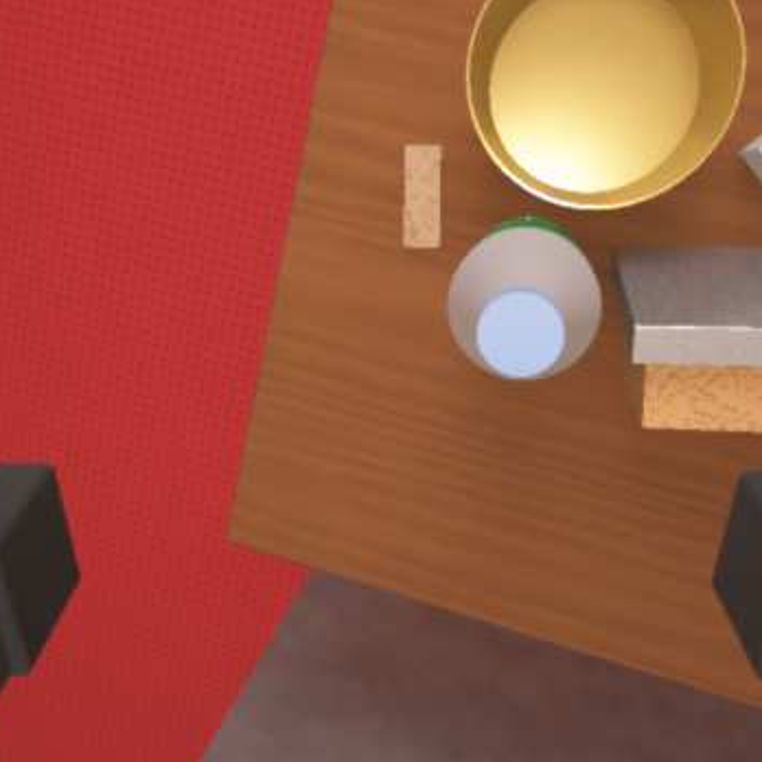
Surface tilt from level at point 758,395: 0 deg
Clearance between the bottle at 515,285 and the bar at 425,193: 22 mm
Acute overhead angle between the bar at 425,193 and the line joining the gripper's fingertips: 89 deg
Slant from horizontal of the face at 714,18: 84 deg
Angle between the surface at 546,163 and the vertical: 89 deg
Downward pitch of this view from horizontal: 71 deg
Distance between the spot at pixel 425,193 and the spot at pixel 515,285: 184 mm
